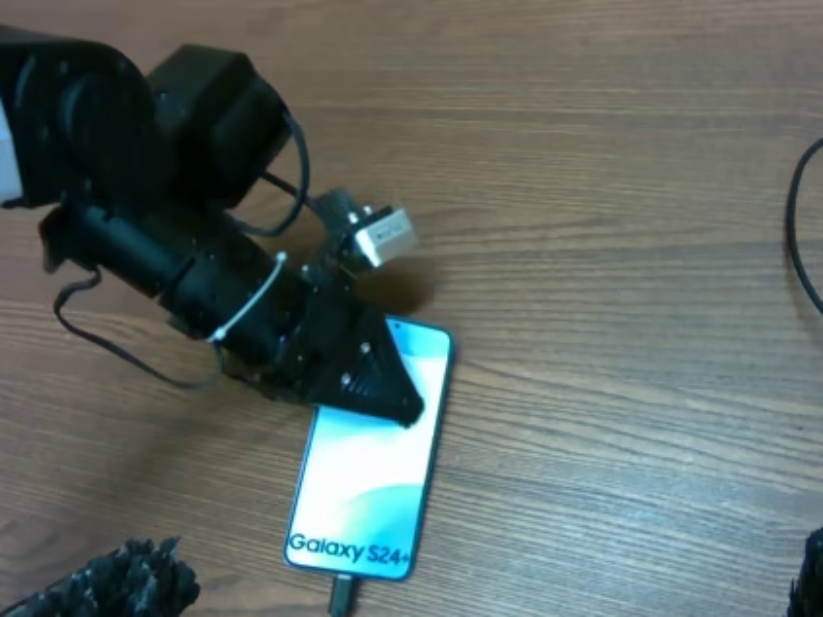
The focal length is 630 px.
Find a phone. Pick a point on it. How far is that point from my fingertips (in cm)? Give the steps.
Where the fingertips would meet: at (488, 579), depth ≈ 9.5 cm
Phone: at (360, 499), depth ≈ 37.3 cm
Ahead = object depth − fingertip depth = 37.3 − 9.5 = 27.8 cm
Right of the fingertips ≈ -7.6 cm
Down from the fingertips ≈ 5.5 cm
Distance = √(ahead² + right² + down²) = √(27.8² + (-7.6)² + 5.5²) = 29.3 cm
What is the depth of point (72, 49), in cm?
23.3
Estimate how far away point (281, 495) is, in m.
0.41
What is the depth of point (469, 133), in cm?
50.1
